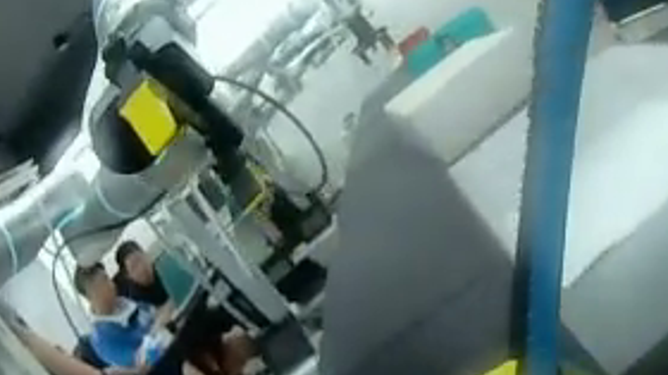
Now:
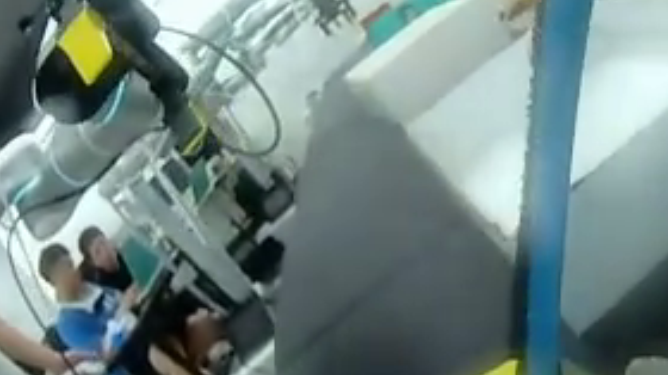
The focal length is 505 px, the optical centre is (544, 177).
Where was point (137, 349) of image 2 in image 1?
[171, 365]
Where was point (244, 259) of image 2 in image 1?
[280, 279]
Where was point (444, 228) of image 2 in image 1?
[486, 266]
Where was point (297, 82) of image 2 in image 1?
[333, 104]
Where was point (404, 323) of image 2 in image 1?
[447, 359]
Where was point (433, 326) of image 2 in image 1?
[475, 363]
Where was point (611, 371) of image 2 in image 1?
out of view
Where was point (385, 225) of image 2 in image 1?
[427, 260]
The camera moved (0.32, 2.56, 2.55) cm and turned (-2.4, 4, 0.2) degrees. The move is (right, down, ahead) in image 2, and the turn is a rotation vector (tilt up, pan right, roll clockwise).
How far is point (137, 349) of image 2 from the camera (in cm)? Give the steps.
In image 1: (171, 365)
Lens distortion: too large to triangulate
Depth: about 156.4 cm
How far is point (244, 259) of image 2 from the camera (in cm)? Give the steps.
In image 1: (280, 279)
Lens distortion: too large to triangulate
Depth: about 209.2 cm
